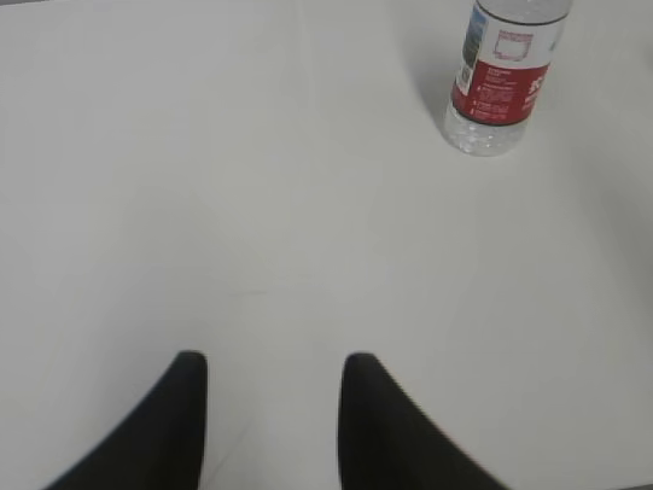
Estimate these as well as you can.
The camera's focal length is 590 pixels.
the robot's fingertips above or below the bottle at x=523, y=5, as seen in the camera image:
Below
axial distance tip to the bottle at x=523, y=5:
313 mm
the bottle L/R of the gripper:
Right
